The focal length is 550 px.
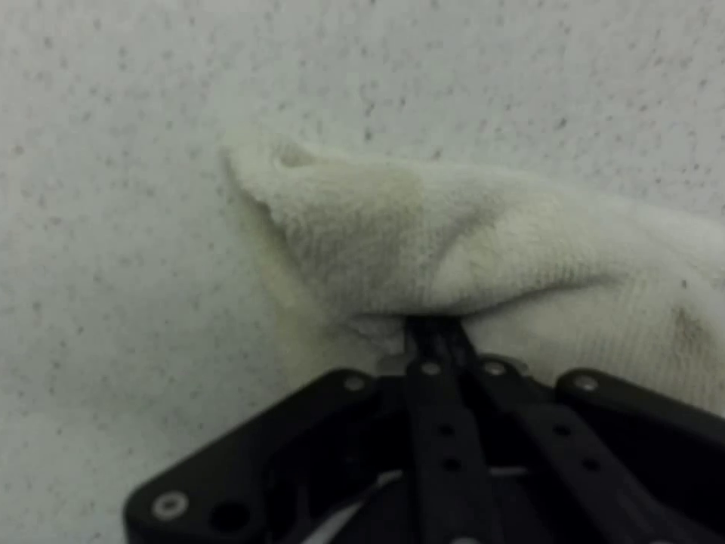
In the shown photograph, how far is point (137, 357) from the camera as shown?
0.165 meters

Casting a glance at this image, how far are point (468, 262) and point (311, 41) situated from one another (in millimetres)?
71

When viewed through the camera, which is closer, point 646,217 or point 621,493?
point 621,493

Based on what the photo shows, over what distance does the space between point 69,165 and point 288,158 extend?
0.192ft

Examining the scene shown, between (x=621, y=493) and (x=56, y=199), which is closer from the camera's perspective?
(x=621, y=493)

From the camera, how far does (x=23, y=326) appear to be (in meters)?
0.156

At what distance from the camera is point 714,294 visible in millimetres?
160

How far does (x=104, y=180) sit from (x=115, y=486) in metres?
0.103

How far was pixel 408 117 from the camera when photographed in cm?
15.4

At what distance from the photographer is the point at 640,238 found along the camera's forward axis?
0.154 meters

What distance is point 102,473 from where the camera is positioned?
177 mm

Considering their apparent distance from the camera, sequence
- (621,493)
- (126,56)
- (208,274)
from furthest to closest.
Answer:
(208,274) → (126,56) → (621,493)

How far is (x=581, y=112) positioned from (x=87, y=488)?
19.3 centimetres

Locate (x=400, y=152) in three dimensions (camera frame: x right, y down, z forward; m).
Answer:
(0.011, -0.034, 0.157)

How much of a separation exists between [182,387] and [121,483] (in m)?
0.042

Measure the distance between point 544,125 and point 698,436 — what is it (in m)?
0.091

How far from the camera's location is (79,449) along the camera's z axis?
0.568 feet

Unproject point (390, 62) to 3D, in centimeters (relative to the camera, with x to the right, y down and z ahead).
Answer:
(0.7, -5.6, 14.8)

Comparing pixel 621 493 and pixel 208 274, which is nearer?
pixel 621 493

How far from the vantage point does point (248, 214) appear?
0.152 metres

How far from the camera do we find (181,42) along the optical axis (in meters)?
0.138

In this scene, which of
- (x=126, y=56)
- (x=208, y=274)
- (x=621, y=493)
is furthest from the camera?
(x=208, y=274)

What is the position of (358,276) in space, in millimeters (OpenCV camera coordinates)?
(-1, 1, 149)
